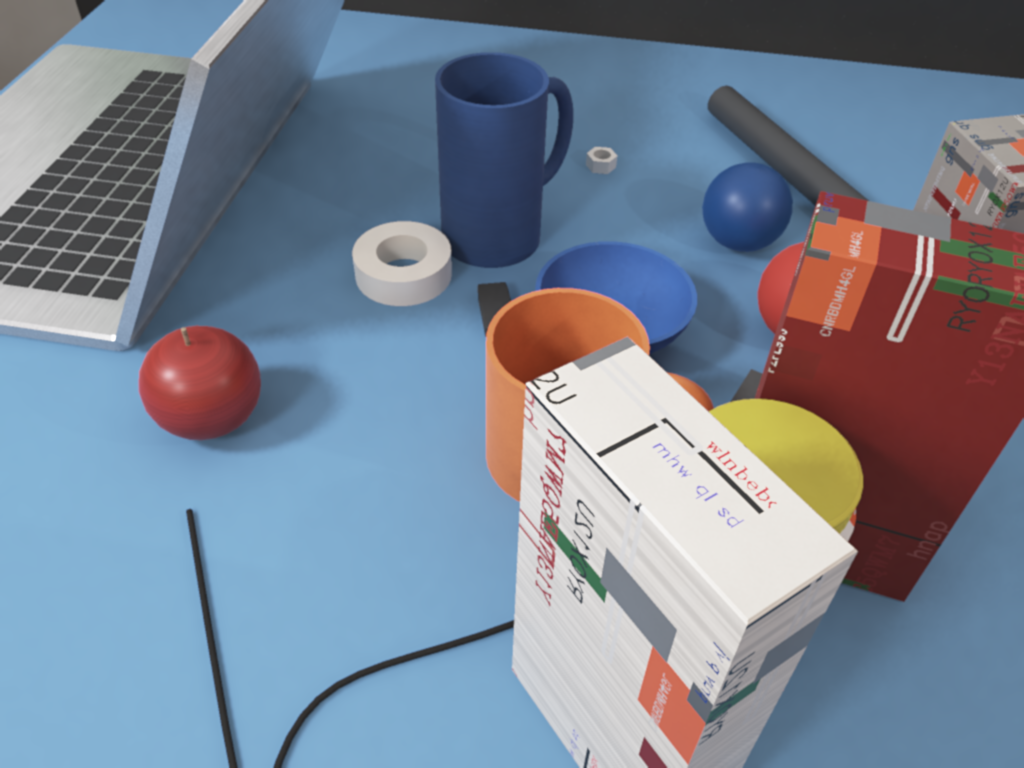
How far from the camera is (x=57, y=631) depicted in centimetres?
40.0

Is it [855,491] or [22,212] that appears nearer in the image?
[855,491]

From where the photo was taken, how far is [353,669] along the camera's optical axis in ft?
1.282

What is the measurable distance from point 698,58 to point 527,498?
1.993ft

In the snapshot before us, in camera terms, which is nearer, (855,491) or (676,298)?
(855,491)

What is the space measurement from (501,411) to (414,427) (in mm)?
84

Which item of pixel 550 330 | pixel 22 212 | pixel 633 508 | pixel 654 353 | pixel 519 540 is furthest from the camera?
pixel 22 212

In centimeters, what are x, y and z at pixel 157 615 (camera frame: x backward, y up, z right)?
(-40.6, -10.4, -15.9)

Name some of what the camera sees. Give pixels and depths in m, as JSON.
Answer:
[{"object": "mug", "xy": [496, 154], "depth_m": 0.522}]

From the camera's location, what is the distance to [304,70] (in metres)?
0.663

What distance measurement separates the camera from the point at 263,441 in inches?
18.81

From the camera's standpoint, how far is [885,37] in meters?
0.859

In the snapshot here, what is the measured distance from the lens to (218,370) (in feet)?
1.459

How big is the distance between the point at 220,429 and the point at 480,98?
261 millimetres

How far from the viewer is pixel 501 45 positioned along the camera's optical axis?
79.6 centimetres

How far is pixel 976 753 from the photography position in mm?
371

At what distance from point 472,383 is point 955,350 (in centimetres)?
26.3

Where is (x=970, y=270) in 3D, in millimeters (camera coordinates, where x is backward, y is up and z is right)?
(-302, 38, 153)
